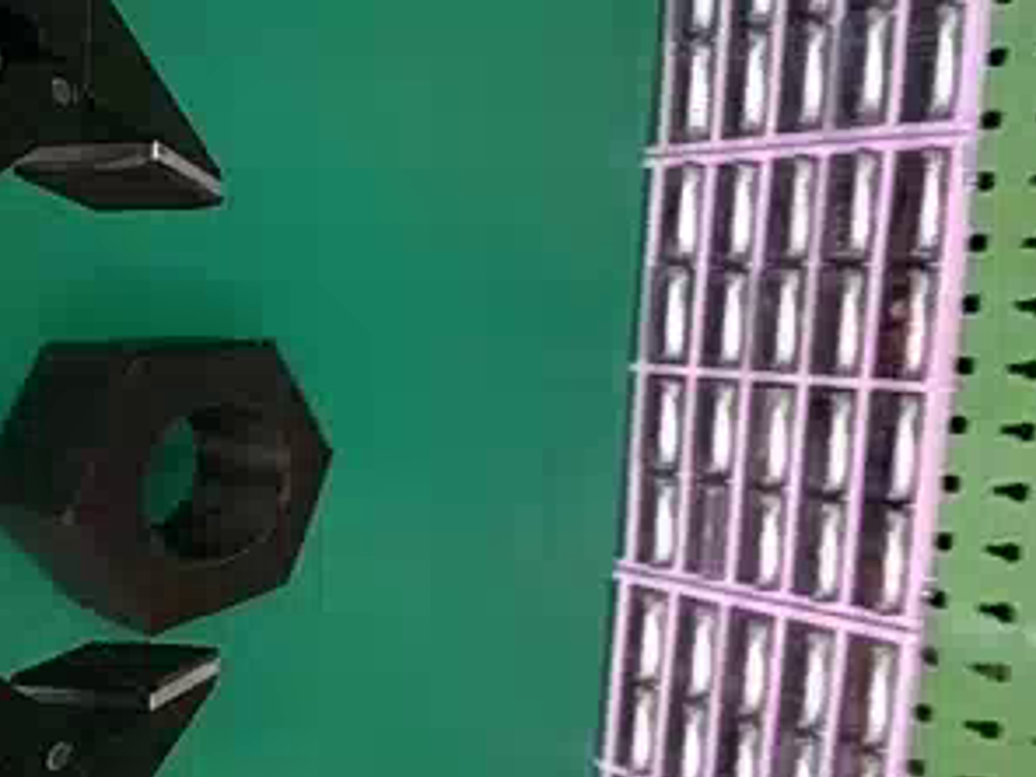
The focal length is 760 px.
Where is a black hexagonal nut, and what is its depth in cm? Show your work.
Position in the image: (78, 435)
Endpoints: (154, 344), (154, 628)
Span in the image = 628 - 344 = 284 px
Actual span ≈ 8.3 cm
Depth = focal length * actual span / span in the image = 760 * 8.3 / 284 = 22.2 cm
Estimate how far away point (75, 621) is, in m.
0.25
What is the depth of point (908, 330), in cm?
50.1
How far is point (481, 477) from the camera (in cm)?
44.4
